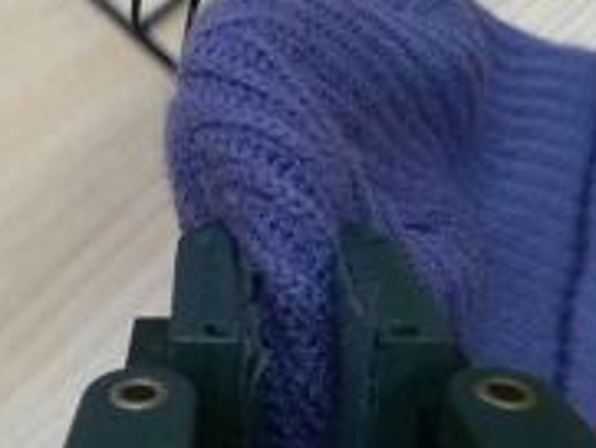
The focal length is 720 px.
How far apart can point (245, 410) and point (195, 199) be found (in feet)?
0.18

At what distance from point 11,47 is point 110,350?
137 mm

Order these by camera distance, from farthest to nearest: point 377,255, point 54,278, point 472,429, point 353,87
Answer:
1. point 54,278
2. point 353,87
3. point 377,255
4. point 472,429

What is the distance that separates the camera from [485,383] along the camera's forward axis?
0.245ft

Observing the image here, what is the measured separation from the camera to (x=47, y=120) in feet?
0.87

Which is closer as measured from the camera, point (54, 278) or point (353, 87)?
point (353, 87)

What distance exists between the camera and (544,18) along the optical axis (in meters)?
0.27

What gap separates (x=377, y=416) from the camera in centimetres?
8.0

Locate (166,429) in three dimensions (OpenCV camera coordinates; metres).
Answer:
(-0.012, 0.019, 0.065)

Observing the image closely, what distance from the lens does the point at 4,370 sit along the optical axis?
226 mm

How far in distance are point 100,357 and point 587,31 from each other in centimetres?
20.0

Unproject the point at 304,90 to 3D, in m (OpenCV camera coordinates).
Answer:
(0.001, -0.023, 0.127)

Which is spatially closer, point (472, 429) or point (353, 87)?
point (472, 429)

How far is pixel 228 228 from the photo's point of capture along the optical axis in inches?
4.33

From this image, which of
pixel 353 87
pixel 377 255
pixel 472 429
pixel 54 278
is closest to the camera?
pixel 472 429

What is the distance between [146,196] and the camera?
0.25 m

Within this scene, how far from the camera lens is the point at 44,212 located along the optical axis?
0.817 ft

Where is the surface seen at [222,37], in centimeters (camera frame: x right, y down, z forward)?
(-1.5, -3.5, 13.4)

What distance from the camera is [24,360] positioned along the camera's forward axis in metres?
0.23

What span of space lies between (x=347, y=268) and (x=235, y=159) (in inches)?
1.20

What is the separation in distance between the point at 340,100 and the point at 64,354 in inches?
5.56
